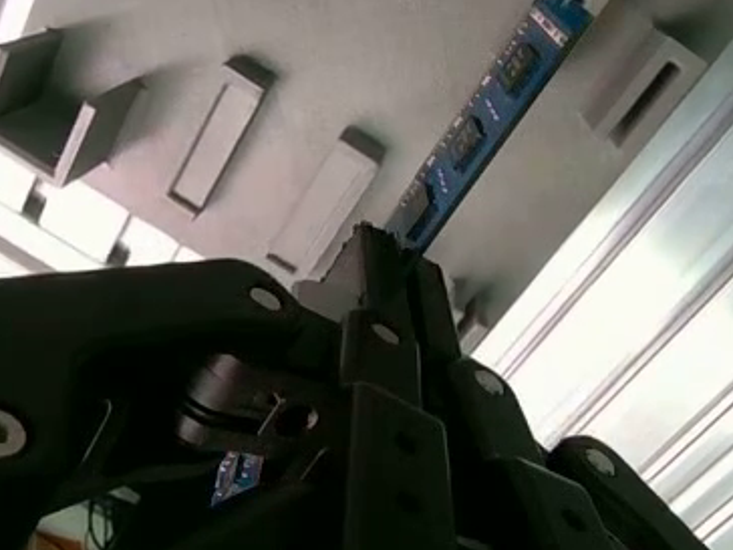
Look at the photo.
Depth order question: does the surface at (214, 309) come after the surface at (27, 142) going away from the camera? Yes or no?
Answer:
No
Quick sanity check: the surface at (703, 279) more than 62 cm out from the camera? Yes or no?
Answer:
No
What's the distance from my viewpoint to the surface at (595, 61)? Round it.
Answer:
27 cm
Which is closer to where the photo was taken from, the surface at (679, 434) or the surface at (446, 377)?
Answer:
The surface at (446, 377)
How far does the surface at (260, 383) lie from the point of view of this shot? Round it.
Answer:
11 cm
